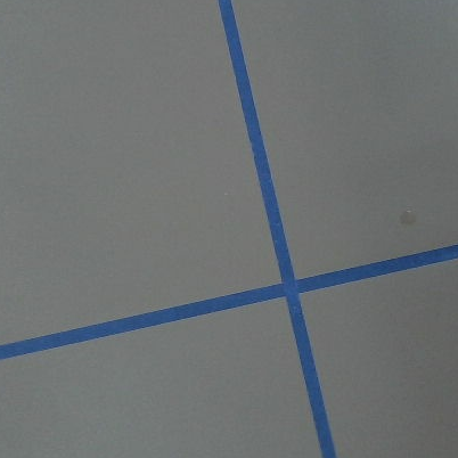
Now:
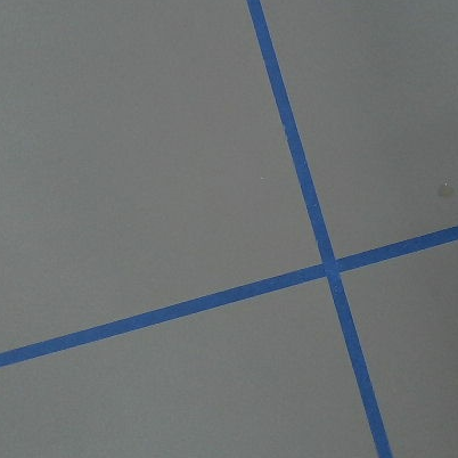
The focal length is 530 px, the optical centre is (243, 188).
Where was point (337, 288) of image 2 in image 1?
[296, 309]
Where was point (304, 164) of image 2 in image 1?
[270, 182]
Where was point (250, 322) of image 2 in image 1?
[205, 339]
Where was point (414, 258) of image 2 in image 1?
[373, 282]
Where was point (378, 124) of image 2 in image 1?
[346, 147]
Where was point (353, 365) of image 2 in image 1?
[307, 386]
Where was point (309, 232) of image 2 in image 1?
[271, 251]
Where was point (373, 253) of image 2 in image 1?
[333, 275]
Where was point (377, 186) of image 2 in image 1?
[341, 209]
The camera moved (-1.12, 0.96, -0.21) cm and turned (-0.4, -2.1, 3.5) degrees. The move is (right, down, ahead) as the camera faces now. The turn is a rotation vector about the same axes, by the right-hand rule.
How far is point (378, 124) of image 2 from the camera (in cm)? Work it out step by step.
Match in image 1: (346, 147)
Lens distortion: small
With the camera's turn undone = (346, 147) rotated by (0.4, 2.1, -3.5) degrees = (364, 136)
Shift in x = 364 - 378 = -14 px
Pixels from centre = 364 - 243 = 121 px
Depth = (focal length · move right - pixels from centre · move ahead) / shift = (530 · (-1.12) - 121 · (-0.21)) / (-14) = (-593.6 - (-25.41)) / (-14) = -568.19 / (-14) = 40.6 cm
